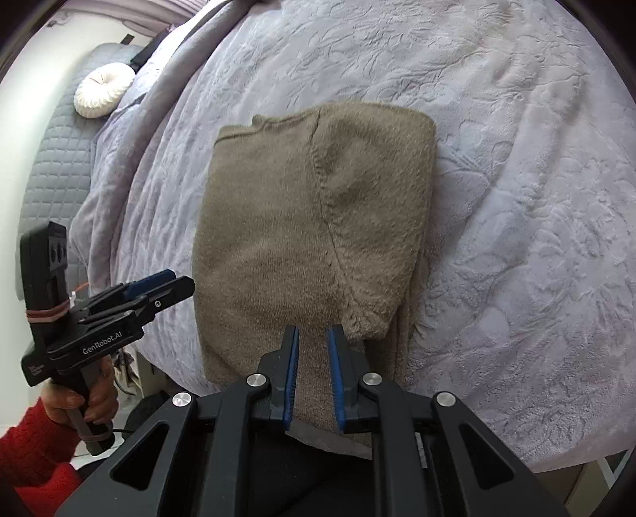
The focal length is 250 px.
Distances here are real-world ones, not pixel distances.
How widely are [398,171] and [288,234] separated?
0.295 ft

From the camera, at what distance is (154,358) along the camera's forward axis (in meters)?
0.405

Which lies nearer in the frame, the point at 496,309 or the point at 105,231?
the point at 496,309

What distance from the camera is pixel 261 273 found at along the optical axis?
0.603ft

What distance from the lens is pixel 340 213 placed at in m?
0.154

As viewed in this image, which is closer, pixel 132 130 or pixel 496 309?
pixel 496 309

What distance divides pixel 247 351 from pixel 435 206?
18.8cm

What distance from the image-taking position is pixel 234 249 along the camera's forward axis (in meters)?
0.206

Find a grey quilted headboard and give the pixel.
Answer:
(59, 158)

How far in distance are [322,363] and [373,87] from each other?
0.253 metres

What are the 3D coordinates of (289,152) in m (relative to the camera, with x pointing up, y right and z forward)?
(0.102, -0.020, 0.194)

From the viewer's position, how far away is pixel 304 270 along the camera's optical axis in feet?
0.524

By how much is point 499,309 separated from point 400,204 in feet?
0.334

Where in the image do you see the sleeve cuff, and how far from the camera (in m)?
(367, 318), 0.130 m

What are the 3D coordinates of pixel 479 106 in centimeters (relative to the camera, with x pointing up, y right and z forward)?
(14.1, 14.4, 13.8)

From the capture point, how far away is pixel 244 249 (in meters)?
0.201

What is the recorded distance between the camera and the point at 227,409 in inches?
2.41

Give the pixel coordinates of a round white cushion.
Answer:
[103,90]

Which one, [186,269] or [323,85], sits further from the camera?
[186,269]

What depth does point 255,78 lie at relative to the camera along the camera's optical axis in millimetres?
299
